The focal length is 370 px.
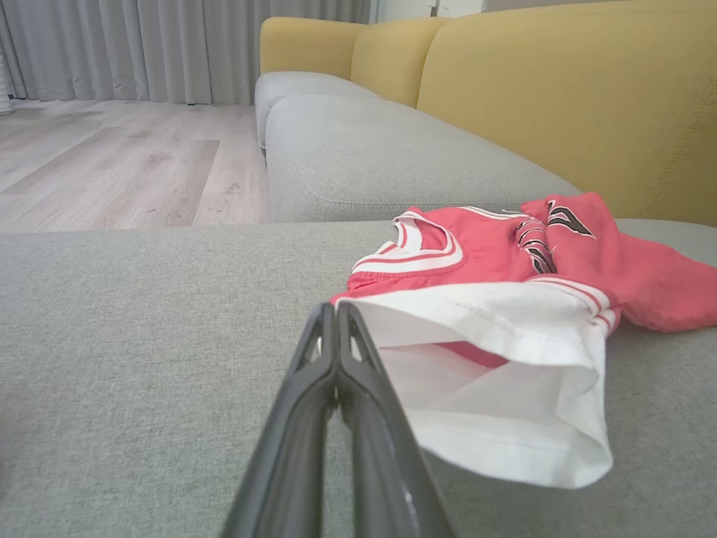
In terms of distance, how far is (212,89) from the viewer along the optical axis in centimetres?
310.3

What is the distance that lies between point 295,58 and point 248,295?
8.641ft

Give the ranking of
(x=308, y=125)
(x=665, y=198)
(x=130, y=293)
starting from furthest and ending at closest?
(x=308, y=125)
(x=665, y=198)
(x=130, y=293)

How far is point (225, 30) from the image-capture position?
9.590ft

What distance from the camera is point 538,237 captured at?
0.303 m

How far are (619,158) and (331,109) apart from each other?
701mm

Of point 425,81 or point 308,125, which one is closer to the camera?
point 308,125

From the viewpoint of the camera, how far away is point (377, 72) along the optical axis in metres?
1.950

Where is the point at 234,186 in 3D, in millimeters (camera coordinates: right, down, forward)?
(-508, -337, 1472)

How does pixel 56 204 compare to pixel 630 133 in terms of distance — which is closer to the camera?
pixel 630 133

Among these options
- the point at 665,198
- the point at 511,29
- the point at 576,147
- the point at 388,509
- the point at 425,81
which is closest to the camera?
the point at 388,509

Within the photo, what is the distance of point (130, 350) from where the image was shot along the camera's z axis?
7.37 inches

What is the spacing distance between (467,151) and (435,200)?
0.232m

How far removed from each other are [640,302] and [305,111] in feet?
3.255

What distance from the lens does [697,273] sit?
305 millimetres

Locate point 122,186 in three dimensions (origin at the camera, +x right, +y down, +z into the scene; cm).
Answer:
(-91.9, -32.3, 136.2)

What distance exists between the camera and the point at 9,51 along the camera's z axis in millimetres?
2557

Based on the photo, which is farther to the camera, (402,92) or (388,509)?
(402,92)

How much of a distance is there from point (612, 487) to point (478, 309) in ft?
0.360

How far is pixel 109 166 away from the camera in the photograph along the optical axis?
1.537 meters

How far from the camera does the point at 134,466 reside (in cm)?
13.6

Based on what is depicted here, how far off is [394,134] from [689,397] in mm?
711

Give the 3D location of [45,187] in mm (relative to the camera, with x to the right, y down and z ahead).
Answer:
(-1177, -308, 1279)
